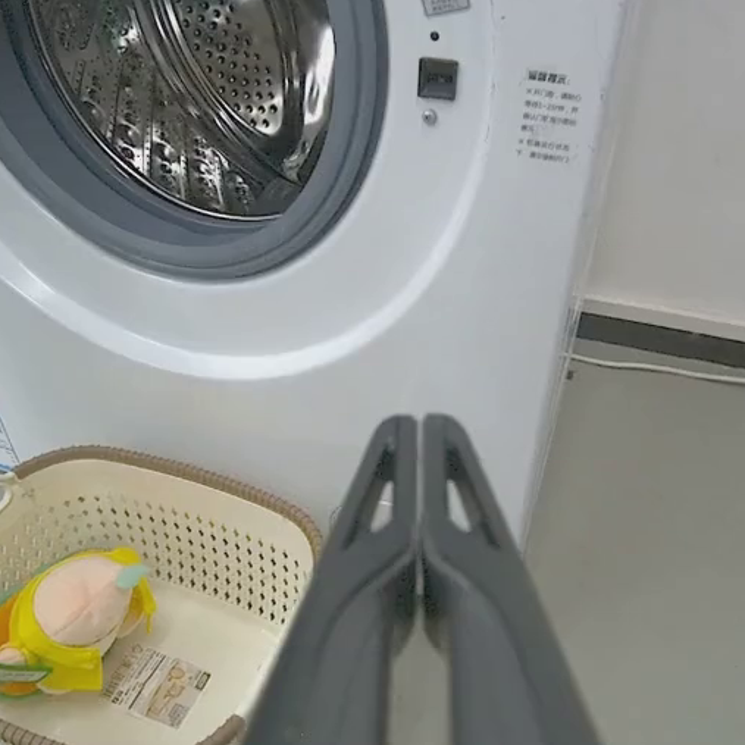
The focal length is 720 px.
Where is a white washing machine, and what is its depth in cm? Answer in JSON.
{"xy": [115, 112], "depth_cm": 57.8}
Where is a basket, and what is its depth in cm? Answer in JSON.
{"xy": [225, 542], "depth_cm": 63.6}
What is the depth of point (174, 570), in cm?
67.4
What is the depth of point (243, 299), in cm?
54.7
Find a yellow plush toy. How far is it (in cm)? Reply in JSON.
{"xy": [83, 604], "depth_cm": 52.5}
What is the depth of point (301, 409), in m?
0.57
